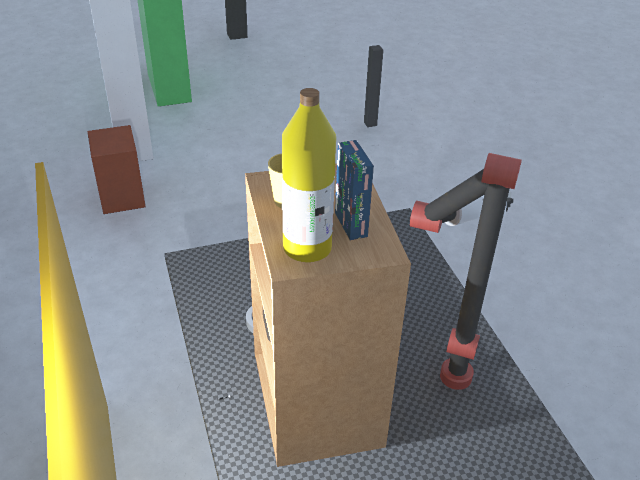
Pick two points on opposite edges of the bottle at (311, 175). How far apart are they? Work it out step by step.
Real size ≈ 8.5 cm
Edge pixels: (282, 175), (334, 175)
Size in pixels = 334 − 282 = 52 px
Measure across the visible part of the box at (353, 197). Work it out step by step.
Real size ≈ 18.0 cm
Edge pixels: (351, 239), (356, 140)
Size in pixels = √((356 − 351)² + (239 − 140)²) = 99 px
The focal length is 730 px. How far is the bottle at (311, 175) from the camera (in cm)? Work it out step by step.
Distance = focal length × real size ÷ size in pixels = 730 × 8.5 ÷ 52 = 119.3 cm
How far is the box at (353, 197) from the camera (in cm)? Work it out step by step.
Distance = focal length × real size ÷ size in pixels = 730 × 18.0 ÷ 99 = 132.7 cm
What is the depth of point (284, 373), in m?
1.408
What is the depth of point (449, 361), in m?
1.804
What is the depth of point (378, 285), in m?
1.310
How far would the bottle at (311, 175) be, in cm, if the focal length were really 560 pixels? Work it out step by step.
Distance = focal length × real size ÷ size in pixels = 560 × 8.5 ÷ 52 = 91.5 cm
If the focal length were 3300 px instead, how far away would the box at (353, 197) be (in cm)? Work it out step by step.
Distance = focal length × real size ÷ size in pixels = 3300 × 18.0 ÷ 99 = 600.0 cm
